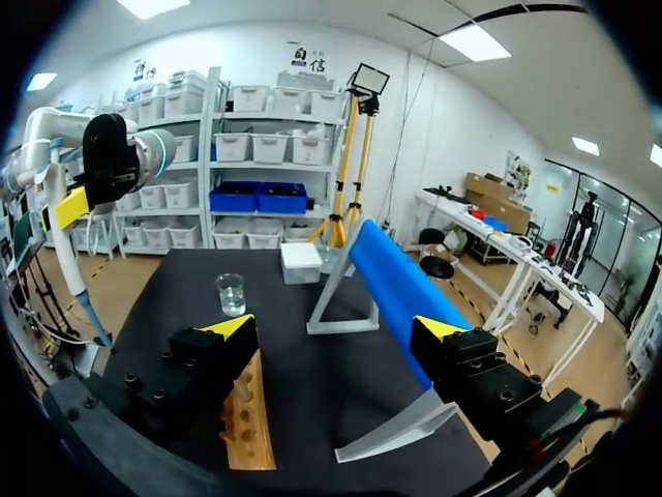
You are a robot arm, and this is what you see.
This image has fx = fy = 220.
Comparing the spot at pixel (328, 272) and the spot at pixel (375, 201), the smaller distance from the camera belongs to the spot at pixel (328, 272).
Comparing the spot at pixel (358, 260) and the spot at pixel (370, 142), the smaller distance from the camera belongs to the spot at pixel (358, 260).
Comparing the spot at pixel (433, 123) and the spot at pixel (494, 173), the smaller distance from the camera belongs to the spot at pixel (433, 123).
